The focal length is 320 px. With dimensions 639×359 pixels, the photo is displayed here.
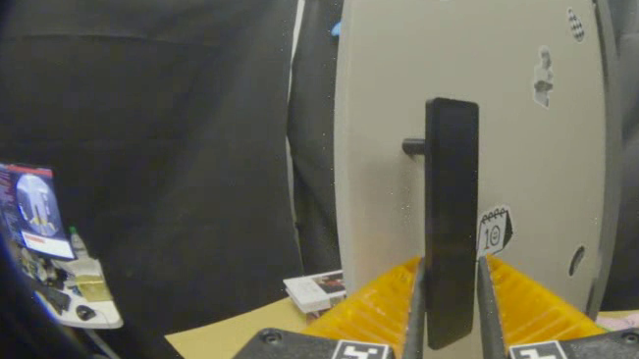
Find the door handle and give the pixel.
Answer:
(452, 209)

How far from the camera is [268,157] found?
1317 millimetres

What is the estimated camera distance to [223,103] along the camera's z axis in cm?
120.6

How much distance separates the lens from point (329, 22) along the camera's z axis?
3.998ft

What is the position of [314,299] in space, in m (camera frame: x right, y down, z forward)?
(-0.044, 0.376, 0.822)

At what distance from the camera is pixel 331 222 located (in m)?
1.27

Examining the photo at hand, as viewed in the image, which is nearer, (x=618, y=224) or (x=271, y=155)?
(x=618, y=224)

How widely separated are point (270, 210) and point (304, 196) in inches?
6.52

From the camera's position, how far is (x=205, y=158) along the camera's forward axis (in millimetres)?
1197

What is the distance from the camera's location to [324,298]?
2.699 feet

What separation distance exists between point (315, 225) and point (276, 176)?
0.919 ft

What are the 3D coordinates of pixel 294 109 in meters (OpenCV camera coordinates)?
(-0.116, -0.332, 1.330)

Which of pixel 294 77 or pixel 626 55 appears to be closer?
pixel 626 55

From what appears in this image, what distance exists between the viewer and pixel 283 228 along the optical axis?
1.36 meters

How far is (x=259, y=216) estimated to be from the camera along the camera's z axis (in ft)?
4.31

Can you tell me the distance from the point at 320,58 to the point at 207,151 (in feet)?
2.09

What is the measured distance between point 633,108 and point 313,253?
1359mm

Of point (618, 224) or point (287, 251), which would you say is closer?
point (618, 224)
